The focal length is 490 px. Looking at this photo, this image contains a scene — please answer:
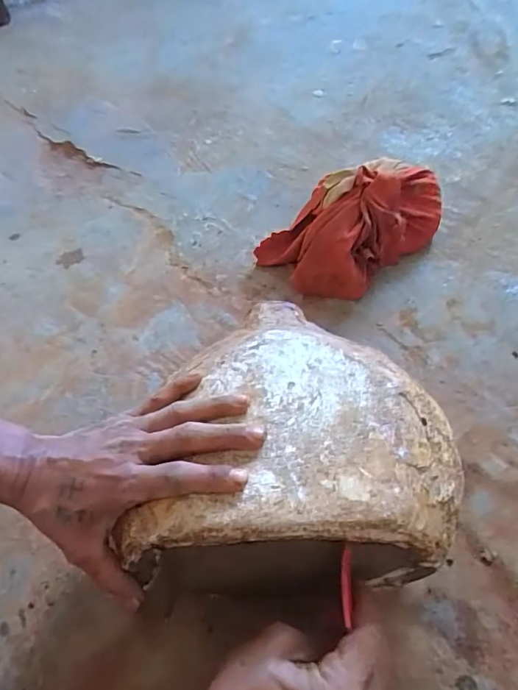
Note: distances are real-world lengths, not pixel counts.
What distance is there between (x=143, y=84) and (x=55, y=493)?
88.3 centimetres

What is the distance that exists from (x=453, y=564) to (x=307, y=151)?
660mm

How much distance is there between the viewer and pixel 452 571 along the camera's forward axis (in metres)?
0.41

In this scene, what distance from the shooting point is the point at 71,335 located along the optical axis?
2.029ft

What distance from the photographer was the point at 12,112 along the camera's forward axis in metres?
1.05

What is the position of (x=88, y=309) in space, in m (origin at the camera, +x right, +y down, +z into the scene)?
(-0.223, -0.047, 0.645)

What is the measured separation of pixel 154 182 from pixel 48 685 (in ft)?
2.23

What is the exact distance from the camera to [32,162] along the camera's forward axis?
90.9 centimetres

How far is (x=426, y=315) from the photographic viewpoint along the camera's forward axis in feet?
1.91

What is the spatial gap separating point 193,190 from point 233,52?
496 mm

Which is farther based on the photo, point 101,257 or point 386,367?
point 101,257

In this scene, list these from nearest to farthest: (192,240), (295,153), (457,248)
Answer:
(457,248)
(192,240)
(295,153)

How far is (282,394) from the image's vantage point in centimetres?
39.6

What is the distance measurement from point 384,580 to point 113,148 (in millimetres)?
820

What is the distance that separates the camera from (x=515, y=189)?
2.324 ft

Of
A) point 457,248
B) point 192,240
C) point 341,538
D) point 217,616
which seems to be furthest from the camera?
point 192,240

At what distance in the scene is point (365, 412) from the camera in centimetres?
37.3

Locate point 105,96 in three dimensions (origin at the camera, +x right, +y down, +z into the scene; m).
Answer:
(-0.301, -0.487, 0.968)

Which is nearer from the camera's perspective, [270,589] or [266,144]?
[270,589]

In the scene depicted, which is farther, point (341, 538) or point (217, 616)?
point (217, 616)

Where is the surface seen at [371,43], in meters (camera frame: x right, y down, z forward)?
(0.240, -0.642, 1.051)

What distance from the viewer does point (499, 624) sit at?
1.271ft

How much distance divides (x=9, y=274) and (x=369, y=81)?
0.74m
